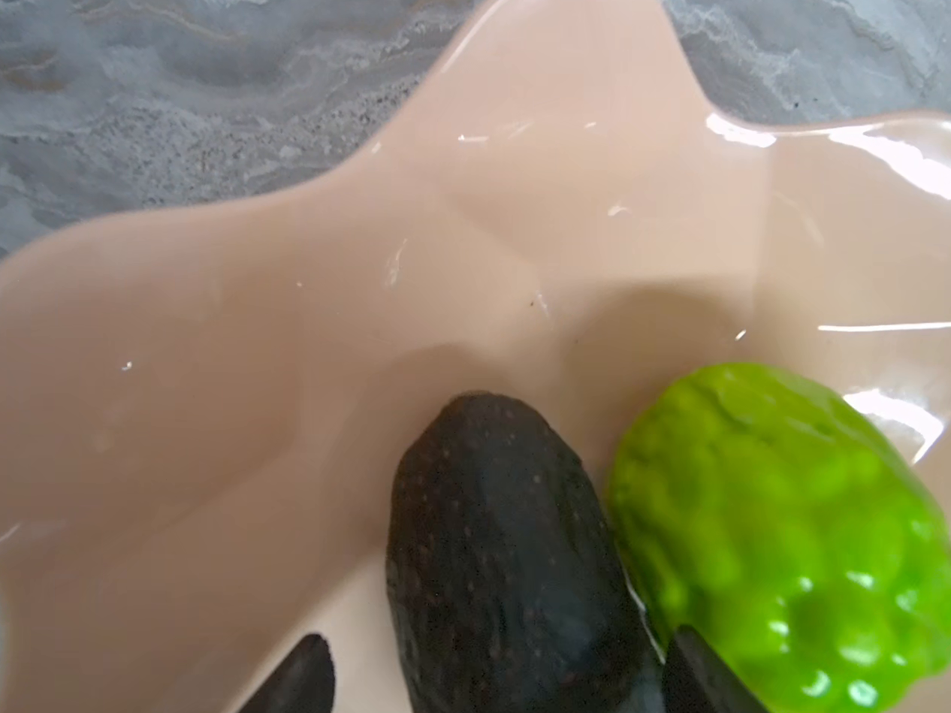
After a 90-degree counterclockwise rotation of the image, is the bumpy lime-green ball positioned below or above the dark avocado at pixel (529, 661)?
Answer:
above
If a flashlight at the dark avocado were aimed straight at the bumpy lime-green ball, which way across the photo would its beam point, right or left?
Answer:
right
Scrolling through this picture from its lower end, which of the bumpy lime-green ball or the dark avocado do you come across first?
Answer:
the dark avocado
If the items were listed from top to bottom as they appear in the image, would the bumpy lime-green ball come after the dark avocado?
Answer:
no
